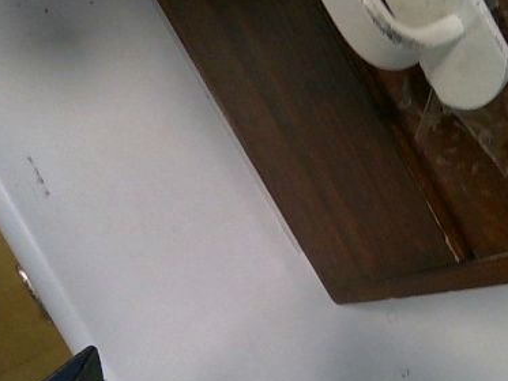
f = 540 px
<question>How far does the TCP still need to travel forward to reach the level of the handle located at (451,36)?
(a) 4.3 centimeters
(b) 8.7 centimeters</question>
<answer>b</answer>
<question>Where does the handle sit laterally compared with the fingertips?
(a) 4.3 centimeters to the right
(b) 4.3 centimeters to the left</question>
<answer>a</answer>
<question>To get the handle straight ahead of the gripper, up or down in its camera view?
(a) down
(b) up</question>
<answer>b</answer>
